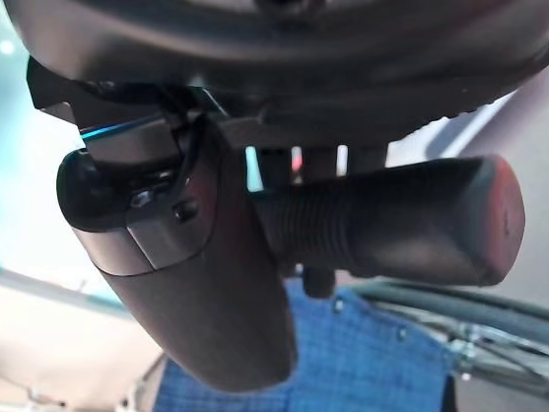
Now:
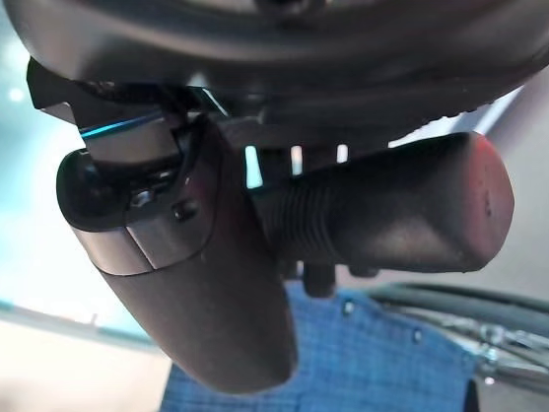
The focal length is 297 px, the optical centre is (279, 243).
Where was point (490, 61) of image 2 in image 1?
on the gripper
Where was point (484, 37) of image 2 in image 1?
on the gripper
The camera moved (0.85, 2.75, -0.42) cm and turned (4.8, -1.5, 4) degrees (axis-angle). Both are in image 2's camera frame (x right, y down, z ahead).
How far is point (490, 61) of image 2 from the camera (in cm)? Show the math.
In image 1: it moves with the camera, so can't triangulate
Estimated depth ≈ 4.7 cm
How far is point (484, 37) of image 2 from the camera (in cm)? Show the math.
In image 1: it moves with the camera, so can't triangulate
Estimated depth ≈ 4.2 cm
